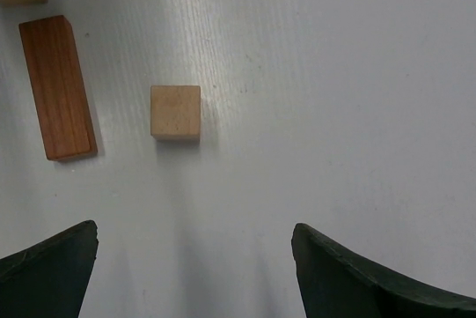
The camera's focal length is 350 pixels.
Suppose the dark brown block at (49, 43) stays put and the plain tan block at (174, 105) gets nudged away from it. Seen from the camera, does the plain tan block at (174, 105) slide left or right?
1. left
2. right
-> 2.
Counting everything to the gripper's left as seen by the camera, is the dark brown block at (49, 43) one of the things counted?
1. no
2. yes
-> 2.
